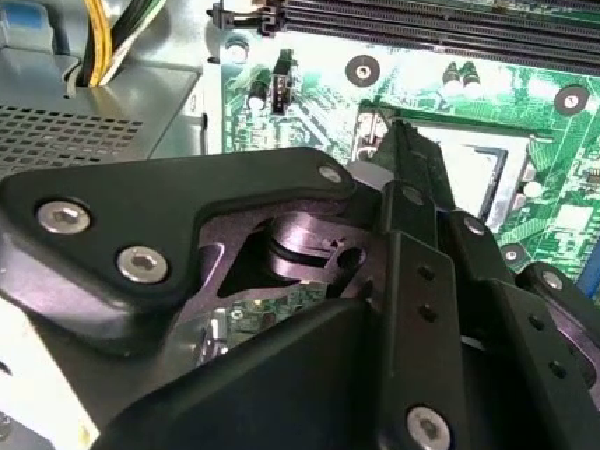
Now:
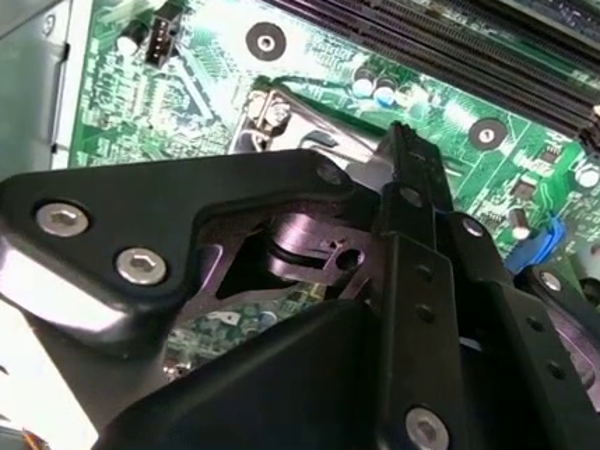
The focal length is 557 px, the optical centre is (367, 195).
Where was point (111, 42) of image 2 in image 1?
[240, 104]
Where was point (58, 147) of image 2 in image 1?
hidden
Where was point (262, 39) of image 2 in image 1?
[359, 70]
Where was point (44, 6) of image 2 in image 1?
[187, 90]
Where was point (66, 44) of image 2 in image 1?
[204, 114]
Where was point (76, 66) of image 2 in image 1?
[215, 130]
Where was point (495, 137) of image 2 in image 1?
[579, 101]
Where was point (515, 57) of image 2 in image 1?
[581, 27]
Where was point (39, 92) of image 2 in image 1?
hidden
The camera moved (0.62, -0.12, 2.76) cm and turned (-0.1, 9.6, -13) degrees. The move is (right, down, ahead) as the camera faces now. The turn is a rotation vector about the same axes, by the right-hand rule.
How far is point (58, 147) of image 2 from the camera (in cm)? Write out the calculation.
Same point in image 1: hidden, so can't triangulate
Estimated depth ≈ 19.7 cm
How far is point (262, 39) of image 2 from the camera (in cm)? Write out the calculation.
Same point in image 1: (359, 70)
Lens distortion: small
Corrected for the turn = (359, 70) rotated by (0.1, -9.6, 13) degrees = (294, 58)
Shift in x = 294 − 262 = 32 px
Pixels from centre = 294 − 367 = -73 px
Depth = (focal length × move right − pixels from centre × move ahead) / shift = (557 × 0.62 − (-73) × 2.76) / 32 = (345.34 − (-201.48)) / 32 = 546.82 / 32 = 17.1 cm
